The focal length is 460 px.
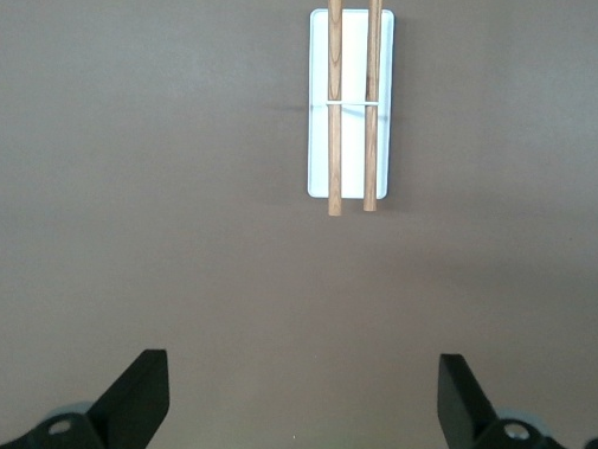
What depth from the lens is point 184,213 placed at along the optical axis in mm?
648

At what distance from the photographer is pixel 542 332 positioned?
0.63m

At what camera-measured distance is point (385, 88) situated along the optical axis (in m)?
0.57

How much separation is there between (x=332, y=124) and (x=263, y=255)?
241mm

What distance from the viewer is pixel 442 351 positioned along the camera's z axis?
64.8 cm

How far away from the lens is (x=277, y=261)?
648mm

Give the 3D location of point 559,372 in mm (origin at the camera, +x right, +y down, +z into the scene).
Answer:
(373, 212, 635)

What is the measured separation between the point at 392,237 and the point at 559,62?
0.31m

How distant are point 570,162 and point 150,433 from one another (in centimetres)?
60.7

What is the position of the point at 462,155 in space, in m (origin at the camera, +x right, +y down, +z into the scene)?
(0.216, -0.091, 0.589)

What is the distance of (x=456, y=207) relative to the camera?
0.60 m

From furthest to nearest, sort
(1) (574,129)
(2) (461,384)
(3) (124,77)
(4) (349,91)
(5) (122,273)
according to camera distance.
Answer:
1. (5) (122,273)
2. (3) (124,77)
3. (1) (574,129)
4. (4) (349,91)
5. (2) (461,384)

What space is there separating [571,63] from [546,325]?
0.35 meters

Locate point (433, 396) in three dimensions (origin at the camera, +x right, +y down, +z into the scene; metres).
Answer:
(0.197, 0.250, 0.663)

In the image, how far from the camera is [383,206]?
61.5 cm

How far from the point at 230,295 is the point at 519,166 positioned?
43.4 cm

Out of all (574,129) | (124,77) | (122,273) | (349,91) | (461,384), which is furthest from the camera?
(122,273)

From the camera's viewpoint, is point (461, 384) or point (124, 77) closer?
point (461, 384)

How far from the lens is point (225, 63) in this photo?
0.60m

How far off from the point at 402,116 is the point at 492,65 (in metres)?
0.13

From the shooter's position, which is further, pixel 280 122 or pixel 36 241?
pixel 36 241

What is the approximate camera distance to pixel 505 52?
556 mm

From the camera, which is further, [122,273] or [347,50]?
[122,273]
